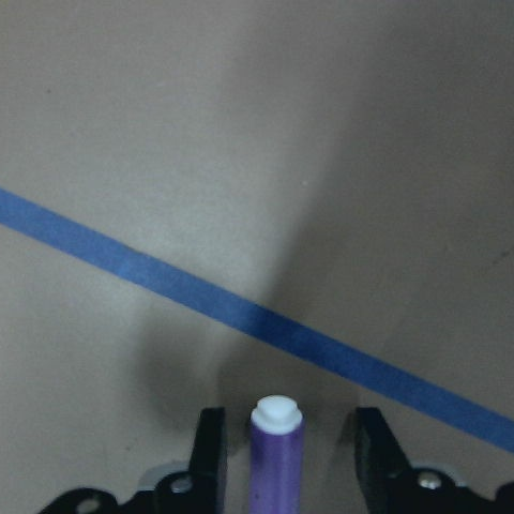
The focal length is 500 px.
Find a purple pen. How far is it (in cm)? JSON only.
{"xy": [275, 418], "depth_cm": 14.6}
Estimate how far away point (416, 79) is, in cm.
13.7
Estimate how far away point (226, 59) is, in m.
0.137
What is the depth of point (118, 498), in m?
0.165
